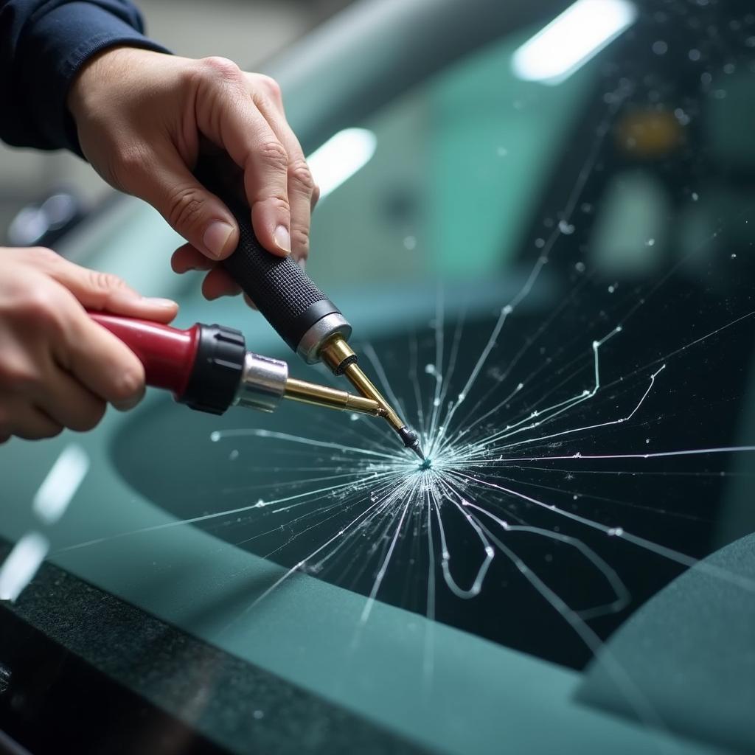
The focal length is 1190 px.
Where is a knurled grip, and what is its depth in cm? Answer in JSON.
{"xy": [269, 273], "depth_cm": 52.7}
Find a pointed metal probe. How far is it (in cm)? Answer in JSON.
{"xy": [366, 386], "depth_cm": 51.7}
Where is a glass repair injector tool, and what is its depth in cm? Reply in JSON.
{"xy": [291, 324], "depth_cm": 51.6}
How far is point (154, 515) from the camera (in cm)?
50.3
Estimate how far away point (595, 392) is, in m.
0.529
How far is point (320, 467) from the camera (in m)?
0.533
